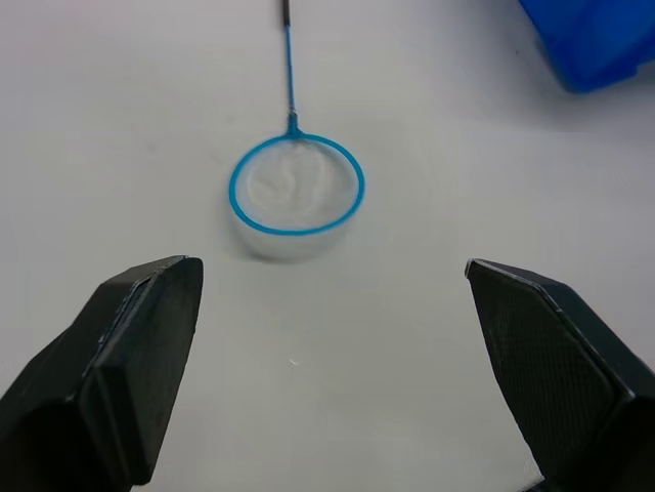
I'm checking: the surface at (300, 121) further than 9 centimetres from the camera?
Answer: Yes.
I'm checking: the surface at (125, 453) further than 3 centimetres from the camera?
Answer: Yes.
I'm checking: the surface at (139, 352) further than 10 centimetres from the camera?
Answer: No.
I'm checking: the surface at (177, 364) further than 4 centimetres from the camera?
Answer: Yes.
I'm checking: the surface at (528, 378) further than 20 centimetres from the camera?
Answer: No.
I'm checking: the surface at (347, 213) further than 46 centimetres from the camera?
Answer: No.
